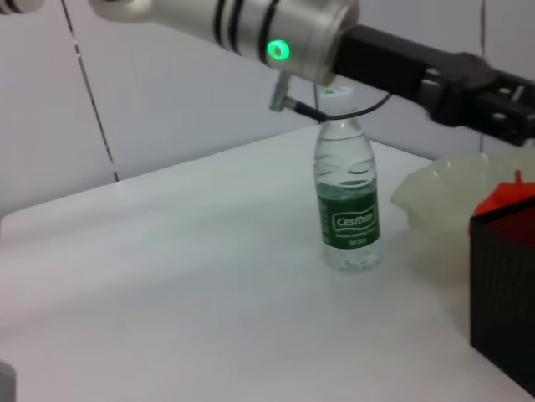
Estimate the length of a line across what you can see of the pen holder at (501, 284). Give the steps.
True size ≈ 11.7 cm
Opposite edges: (502, 208), (502, 370)
Size in pixels = 370 - 208 = 162 px
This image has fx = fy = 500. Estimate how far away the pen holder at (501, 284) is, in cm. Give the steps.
Distance from the camera = focal length · true size / size in pixels = 500 · 11.7 / 162 = 36.1 cm
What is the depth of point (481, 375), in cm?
36.9
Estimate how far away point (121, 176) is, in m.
0.90
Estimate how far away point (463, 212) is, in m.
0.57
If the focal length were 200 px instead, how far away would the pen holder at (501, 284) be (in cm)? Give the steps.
Distance from the camera = focal length · true size / size in pixels = 200 · 11.7 / 162 = 14.4 cm
